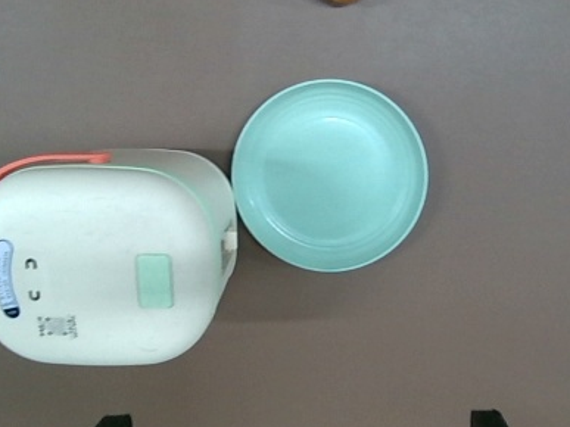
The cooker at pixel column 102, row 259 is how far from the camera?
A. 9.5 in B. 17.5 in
B
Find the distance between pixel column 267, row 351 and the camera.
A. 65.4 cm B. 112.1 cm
A
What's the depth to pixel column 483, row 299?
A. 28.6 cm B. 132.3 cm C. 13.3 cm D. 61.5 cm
D
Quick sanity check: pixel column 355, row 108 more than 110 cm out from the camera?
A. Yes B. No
B
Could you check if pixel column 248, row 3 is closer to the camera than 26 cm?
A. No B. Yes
A
